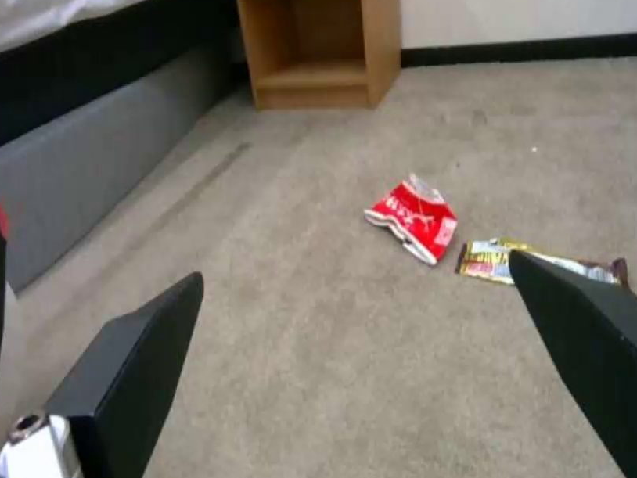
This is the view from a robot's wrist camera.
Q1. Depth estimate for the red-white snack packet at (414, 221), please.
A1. 646 mm.

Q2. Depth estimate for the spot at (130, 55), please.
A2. 913 mm.

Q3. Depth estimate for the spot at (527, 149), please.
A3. 776 mm.

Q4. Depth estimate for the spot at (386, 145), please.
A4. 903 mm.

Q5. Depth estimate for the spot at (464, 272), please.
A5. 551 mm.

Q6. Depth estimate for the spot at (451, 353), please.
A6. 459 mm.

